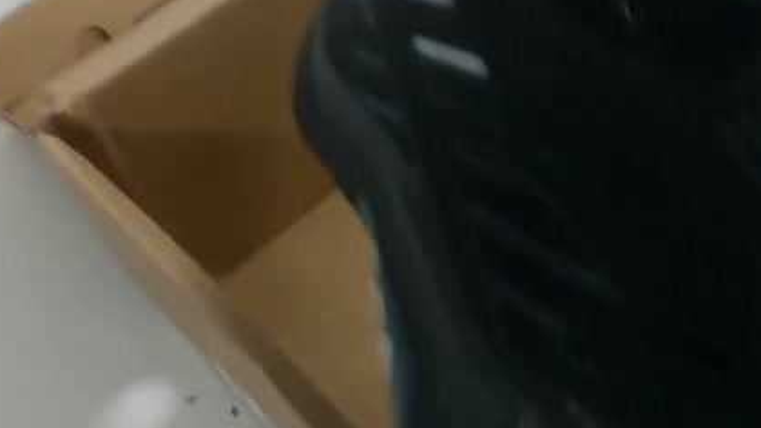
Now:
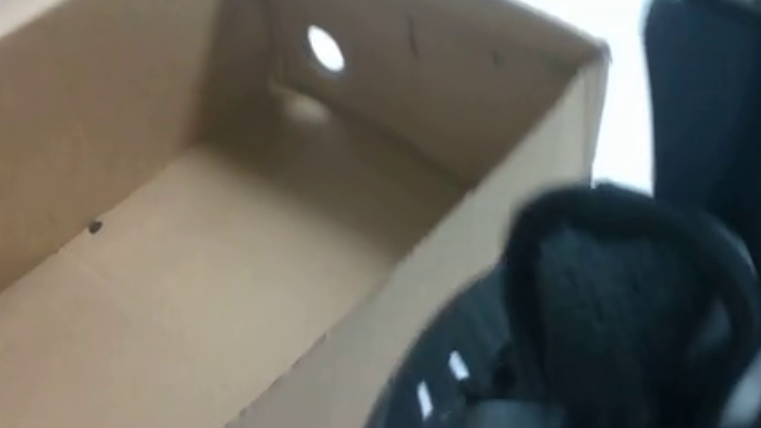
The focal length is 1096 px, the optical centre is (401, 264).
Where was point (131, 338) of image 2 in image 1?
hidden
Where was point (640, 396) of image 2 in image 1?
moved
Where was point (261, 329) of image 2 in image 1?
hidden
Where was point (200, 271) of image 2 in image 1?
hidden
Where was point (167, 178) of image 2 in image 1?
hidden
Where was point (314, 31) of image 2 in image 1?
out of view
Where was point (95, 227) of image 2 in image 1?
hidden
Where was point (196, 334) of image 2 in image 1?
hidden
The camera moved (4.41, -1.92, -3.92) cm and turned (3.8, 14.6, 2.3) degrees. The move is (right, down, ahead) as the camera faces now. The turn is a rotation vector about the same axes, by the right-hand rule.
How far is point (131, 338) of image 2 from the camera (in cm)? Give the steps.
Match in image 1: hidden, so can't triangulate
Depth: about 51.8 cm
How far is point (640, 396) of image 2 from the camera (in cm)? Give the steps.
Match in image 1: it moved, so can't triangulate
Depth: about 19.6 cm
